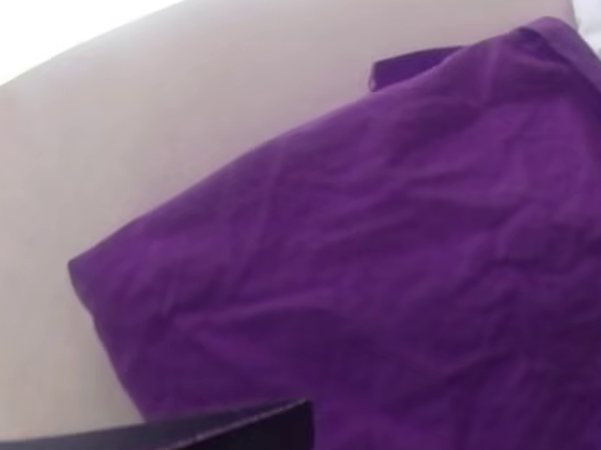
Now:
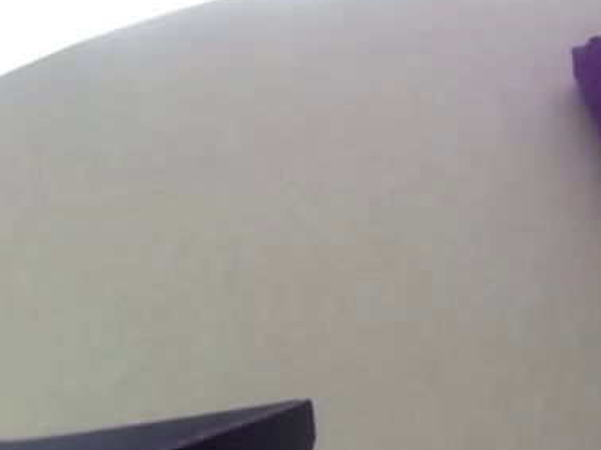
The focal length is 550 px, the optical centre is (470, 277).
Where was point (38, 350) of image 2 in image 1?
out of view
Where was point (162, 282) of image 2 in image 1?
out of view
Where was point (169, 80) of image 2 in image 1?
out of view
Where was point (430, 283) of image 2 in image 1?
out of view
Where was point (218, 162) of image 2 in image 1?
out of view
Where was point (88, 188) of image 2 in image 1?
out of view
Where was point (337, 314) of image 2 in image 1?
out of view
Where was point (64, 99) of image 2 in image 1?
out of view
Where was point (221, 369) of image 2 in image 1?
out of view
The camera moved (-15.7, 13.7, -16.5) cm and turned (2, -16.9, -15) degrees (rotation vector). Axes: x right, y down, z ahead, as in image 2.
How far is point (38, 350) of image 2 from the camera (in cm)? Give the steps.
Match in image 1: out of view, so can't triangulate
Depth by eye ~ 23.3 cm
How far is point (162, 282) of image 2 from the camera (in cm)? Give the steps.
Match in image 1: out of view, so can't triangulate
Depth by eye ~ 26.7 cm
